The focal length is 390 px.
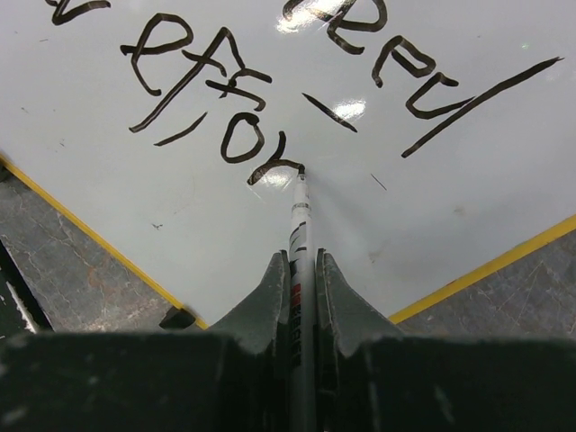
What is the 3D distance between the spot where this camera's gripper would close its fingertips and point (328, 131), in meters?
0.06

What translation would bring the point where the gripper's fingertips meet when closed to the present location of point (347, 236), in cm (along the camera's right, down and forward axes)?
(2.4, -0.7, 5.1)

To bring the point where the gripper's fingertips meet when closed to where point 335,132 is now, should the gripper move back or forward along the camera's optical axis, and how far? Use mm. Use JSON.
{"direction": "forward", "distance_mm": 26}

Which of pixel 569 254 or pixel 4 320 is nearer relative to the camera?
pixel 4 320

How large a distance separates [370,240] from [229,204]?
78mm

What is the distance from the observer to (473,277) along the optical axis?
7.41 inches

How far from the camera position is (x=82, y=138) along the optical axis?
0.23 metres

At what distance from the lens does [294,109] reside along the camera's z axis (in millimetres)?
175

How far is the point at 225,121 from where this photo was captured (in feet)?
0.62

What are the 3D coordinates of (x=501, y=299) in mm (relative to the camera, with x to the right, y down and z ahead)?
(193, 75, 338)

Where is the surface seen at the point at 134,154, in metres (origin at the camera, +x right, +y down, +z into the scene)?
(-0.084, -0.034, 0.218)

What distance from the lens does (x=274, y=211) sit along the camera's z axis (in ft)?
0.68

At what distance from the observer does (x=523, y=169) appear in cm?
15.5

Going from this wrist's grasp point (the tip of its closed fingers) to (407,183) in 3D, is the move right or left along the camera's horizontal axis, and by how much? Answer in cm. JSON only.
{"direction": "right", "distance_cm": 4.7}

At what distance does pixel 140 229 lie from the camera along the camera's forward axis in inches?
9.79

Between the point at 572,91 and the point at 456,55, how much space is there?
4.4 cm

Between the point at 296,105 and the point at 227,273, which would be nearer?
the point at 296,105

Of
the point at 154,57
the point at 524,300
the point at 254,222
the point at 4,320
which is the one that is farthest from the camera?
the point at 524,300

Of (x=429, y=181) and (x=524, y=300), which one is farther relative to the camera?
(x=524, y=300)

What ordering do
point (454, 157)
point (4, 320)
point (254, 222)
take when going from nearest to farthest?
point (454, 157) → point (254, 222) → point (4, 320)

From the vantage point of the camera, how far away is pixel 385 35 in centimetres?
14.8

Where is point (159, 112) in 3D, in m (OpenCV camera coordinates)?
(-0.064, -0.052, 0.199)

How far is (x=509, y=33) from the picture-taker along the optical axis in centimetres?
13.3

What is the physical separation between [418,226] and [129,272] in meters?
0.21

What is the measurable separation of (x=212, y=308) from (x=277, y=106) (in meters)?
0.15

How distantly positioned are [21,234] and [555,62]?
328mm

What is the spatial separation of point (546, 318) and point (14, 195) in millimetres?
449
